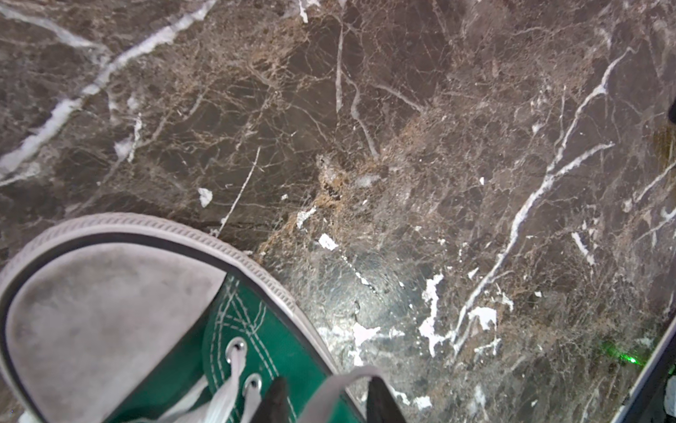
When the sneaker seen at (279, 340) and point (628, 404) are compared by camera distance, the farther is point (628, 404).
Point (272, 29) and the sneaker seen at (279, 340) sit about 14.5 cm from each other.
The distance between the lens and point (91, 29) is 12.9 cm.
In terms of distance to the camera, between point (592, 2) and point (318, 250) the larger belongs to point (592, 2).
